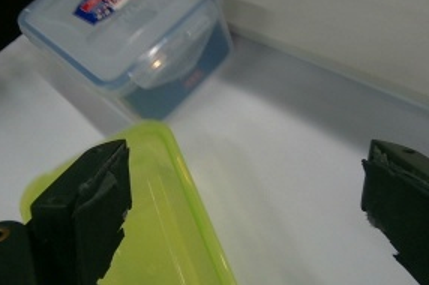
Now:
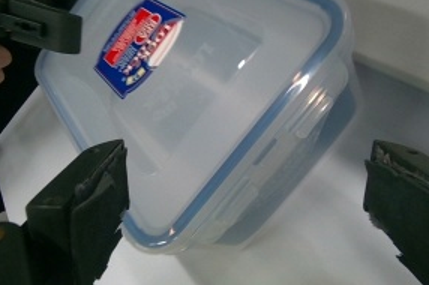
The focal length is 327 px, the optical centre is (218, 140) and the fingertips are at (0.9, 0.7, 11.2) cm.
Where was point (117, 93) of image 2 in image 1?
[90, 23]
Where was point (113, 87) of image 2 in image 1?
[87, 21]
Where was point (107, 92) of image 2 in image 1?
[81, 24]
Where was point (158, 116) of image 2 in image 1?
[117, 30]
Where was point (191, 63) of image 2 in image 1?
[138, 7]
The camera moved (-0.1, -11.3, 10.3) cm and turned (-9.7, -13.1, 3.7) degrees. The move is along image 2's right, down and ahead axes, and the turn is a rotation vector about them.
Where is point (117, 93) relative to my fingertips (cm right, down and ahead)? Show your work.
Match in image 1: (90, 23)
Lens distortion: small
With the camera's turn undone = (90, 23) rotated by (9.7, 13.1, -3.7) degrees = (155, -28)
Parallax in y = -28 − 93 = -121 px
Pixels from centre = -28 − 140 = -168 px
Depth = (focal length × move down − pixels from centre × move ahead) ÷ parallax = (327 × (-11.3) − (-168) × 10.3) ÷ (-121) = (-3695.1 − (-1730.4)) ÷ (-121) = -1964.7 ÷ (-121) = 16.2 cm
Right of the camera = (x − centre x) × depth ÷ focal length = (117 − 218) × 16.2 ÷ 327 = -5.0 cm
Down from the camera = (y − centre y) × depth ÷ focal length = (93 − 140) × 16.2 ÷ 327 = -2.3 cm
From the fingertips = (right, down, depth) − fingertips = (-5.0, -2.3, 16.2) − (0.9, 0.7, 11.2) = (-5.9, -3.0, 5.0) cm
Is that point where the fingertips would close? no
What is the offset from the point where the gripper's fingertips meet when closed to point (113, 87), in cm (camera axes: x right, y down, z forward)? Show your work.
Match in image 1: (87, 21)
Lens distortion: small
With the camera's turn undone = (87, 21) rotated by (9.7, 13.1, -3.7) degrees = (152, -29)
Parallax in y = -29 − 87 = -116 px
Pixels from centre = -29 − 140 = -169 px
Depth = (focal length × move down − pixels from centre × move ahead) ÷ parallax = (327 × (-11.3) − (-169) × 10.3) ÷ (-116) = (-3695.1 − (-1740.7)) ÷ (-116) = -1954.4 ÷ (-116) = 16.8 cm
Right of the camera = (x − centre x) × depth ÷ focal length = (113 − 218) × 16.8 ÷ 327 = -5.4 cm
Down from the camera = (y − centre y) × depth ÷ focal length = (87 − 140) × 16.8 ÷ 327 = -2.7 cm
From the fingertips = (right, down, depth) − fingertips = (-5.4, -2.7, 16.8) − (0.9, 0.7, 11.2) = (-6.3, -3.4, 5.6) cm
Is that point where the fingertips would close? no
